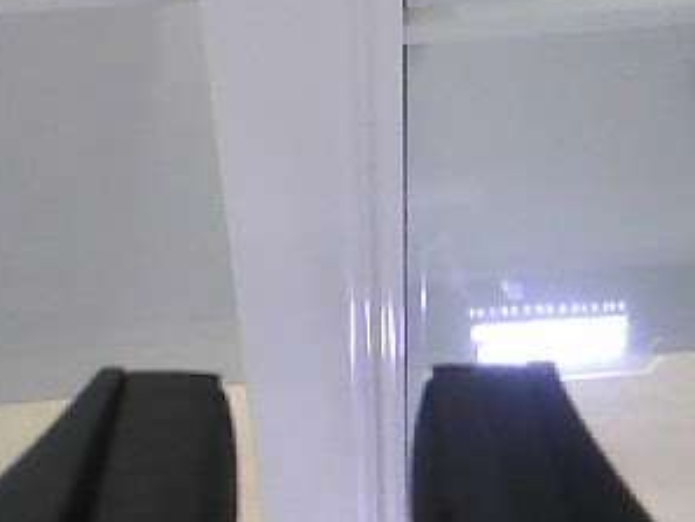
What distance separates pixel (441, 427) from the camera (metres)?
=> roughly 0.099 metres
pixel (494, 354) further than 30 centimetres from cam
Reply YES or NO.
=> YES
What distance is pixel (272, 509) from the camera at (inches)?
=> roughly 24.3 inches
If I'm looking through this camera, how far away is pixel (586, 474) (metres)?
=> roughly 0.095 metres
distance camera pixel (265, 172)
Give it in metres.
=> roughly 0.451 metres
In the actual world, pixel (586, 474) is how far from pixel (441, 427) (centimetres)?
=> roughly 1.2 centimetres
